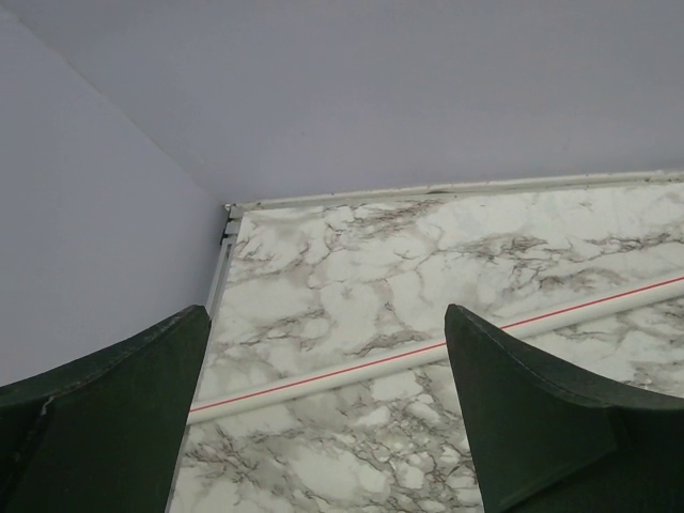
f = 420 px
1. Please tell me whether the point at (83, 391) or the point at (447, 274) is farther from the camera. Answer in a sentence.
Ranking the point at (83, 391) and the point at (447, 274) by depth, the farther comes out as the point at (447, 274).
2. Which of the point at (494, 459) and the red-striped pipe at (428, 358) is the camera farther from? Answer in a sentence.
Of the two, the point at (494, 459) and the red-striped pipe at (428, 358), the farther is the red-striped pipe at (428, 358).
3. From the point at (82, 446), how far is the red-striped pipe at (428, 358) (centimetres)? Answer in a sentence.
The real-world distance between the point at (82, 446) and the red-striped pipe at (428, 358) is approximately 42.9cm.
